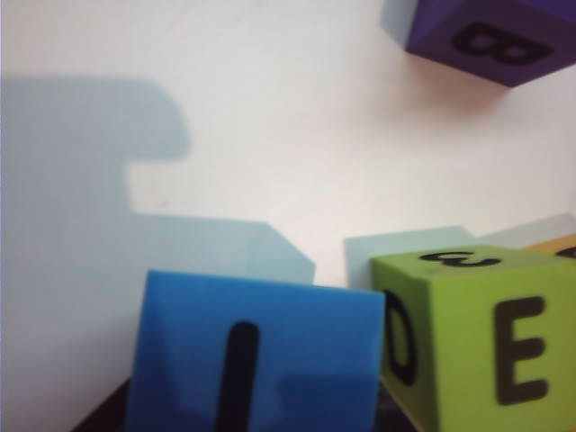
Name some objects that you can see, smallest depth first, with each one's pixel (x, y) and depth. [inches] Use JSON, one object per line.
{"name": "green letter cube", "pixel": [479, 338], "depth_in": 4.5}
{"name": "purple letter cube", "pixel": [508, 42], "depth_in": 5.3}

